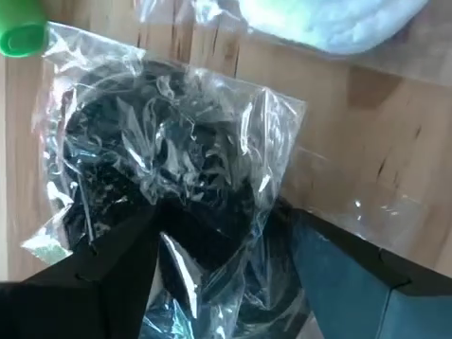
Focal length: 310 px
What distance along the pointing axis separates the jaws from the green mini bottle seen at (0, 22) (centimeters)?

2.8 cm

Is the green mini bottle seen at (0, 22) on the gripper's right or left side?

Left

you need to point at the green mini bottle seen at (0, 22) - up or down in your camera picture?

Up

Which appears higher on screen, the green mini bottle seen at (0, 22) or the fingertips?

The green mini bottle seen at (0, 22)

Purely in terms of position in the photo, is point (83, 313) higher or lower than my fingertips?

Lower

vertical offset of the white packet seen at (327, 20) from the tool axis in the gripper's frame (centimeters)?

Up: 6.7 cm

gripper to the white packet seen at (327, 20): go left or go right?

Right

